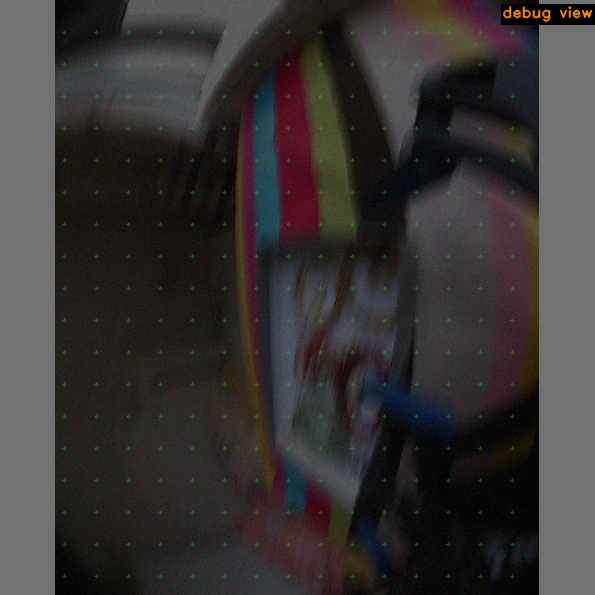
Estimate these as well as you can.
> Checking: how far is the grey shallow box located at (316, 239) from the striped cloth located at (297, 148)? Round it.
0.13 m
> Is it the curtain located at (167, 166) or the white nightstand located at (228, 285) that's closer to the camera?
The curtain
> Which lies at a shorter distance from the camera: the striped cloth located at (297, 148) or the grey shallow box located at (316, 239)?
The grey shallow box
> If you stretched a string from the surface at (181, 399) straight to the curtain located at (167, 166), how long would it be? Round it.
0.97 m
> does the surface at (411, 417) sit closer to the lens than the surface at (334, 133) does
Yes
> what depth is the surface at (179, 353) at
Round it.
0.92 m
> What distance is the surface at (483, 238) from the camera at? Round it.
0.10 m
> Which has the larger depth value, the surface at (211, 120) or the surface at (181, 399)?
The surface at (181, 399)
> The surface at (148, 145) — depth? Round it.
0.43 m
